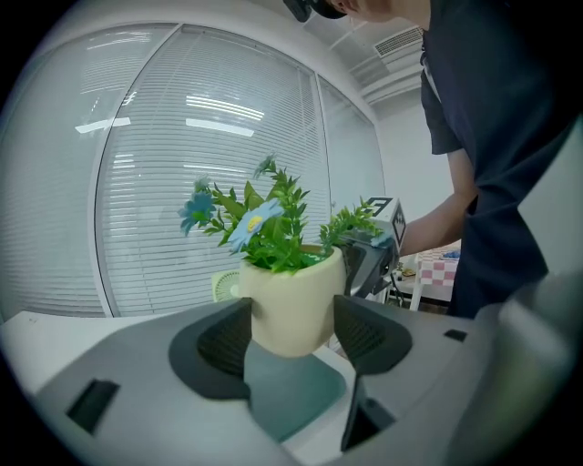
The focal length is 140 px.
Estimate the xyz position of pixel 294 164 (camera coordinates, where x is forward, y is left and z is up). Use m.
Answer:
(0.629, -0.014, 0.344)

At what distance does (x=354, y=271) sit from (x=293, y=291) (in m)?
0.100

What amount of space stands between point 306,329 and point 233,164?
0.570 m

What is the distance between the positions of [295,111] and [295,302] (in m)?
0.911

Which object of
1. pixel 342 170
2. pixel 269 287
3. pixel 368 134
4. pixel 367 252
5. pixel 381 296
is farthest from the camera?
pixel 381 296

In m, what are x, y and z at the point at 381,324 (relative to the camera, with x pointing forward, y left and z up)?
(0.047, -0.039, -0.039)

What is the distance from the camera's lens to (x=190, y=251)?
0.414 metres

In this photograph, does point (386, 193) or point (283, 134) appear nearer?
point (283, 134)

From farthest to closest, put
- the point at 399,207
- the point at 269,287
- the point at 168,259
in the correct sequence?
1. the point at 168,259
2. the point at 399,207
3. the point at 269,287

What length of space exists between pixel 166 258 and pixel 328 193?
81.7 cm

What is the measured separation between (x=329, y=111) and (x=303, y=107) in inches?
10.67

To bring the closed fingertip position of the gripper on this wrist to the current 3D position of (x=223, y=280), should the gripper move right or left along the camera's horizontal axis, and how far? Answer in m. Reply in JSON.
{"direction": "left", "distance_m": 0.211}

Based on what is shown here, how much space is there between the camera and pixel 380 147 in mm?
1265

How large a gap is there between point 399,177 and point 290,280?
169.4 cm

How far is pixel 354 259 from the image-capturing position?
0.617 ft

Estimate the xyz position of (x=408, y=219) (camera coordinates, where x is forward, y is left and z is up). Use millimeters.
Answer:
(1124, -1170, 142)

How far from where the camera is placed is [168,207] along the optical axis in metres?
0.363

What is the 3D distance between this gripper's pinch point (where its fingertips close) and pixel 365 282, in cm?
7.4

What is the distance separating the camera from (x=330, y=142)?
2.518ft

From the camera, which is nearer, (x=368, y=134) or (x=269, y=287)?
(x=269, y=287)

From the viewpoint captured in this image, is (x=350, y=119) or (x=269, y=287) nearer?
(x=269, y=287)

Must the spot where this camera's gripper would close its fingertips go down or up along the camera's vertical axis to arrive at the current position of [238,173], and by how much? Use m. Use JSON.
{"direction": "up", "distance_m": 0.291}

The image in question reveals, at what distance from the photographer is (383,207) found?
0.196m

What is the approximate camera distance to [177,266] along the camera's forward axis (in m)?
0.388

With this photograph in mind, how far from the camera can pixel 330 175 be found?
0.761 m

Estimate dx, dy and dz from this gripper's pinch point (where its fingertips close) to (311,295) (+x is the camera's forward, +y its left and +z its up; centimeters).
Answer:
(-3.1, -0.4, 1.6)

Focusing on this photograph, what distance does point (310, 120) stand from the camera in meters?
0.677
